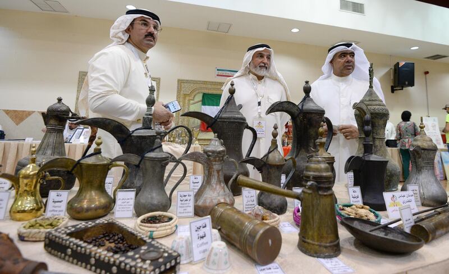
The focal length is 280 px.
What's the as-the-crow-flies distance from the pile of coffee beans at (111, 242) to the small brass coffee pot at (271, 175) in cm?
=> 49.4
What's the as-the-crow-flies distance from the metal pitcher at (378, 131) to the lanyard at (258, 97) in cm?
=> 81.1
What's the as-the-crow-flies distance from the white label card at (201, 237) to the point at (111, 71) in cm?
=> 91.1
What's the as-the-crow-flies distance from the point at (214, 187) to the point at (344, 89) in cm?
=> 130.1
Could you estimate how far the metal pitcher at (378, 131) is from the camera in cm?
=> 106.4
